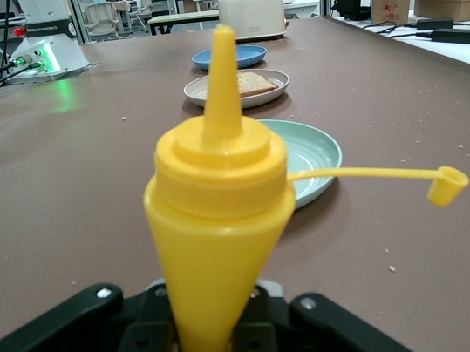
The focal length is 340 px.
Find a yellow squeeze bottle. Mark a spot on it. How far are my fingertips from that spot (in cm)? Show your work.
Where the fingertips would meet: at (228, 267), depth ≈ 16.4 cm
Yellow squeeze bottle: at (220, 195), depth ≈ 7.3 cm
Ahead = object depth - fingertip depth = 7.3 - 16.4 = -9.1 cm
Right of the fingertips ≈ 0.4 cm
Down from the fingertips ≈ -4.9 cm
Total distance = sqrt(ahead^2 + right^2 + down^2) = sqrt((-9.1)^2 + 0.4^2 + (-4.9)^2) = 10.3 cm
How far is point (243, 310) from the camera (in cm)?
10.1
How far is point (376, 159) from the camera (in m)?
0.39
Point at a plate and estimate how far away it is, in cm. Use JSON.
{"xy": [313, 150], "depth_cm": 39.3}
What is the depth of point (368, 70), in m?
0.73
